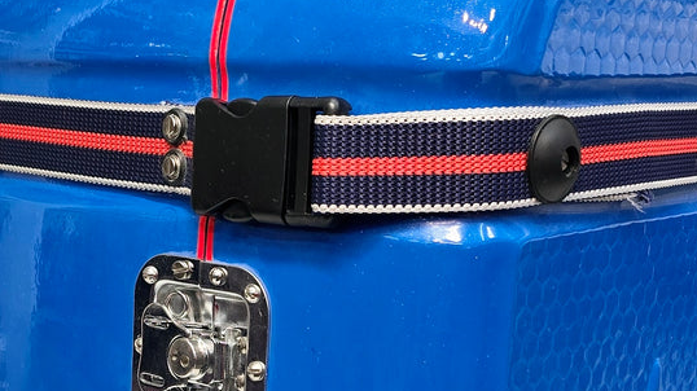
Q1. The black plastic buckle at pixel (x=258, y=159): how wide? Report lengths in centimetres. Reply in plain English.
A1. The real-world width of the black plastic buckle at pixel (x=258, y=159) is close to 5.1 cm.

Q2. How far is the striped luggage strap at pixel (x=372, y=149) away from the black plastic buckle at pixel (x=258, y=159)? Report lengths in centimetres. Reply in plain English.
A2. Between the striped luggage strap at pixel (x=372, y=149) and the black plastic buckle at pixel (x=258, y=159), the distance is 5.1 cm.

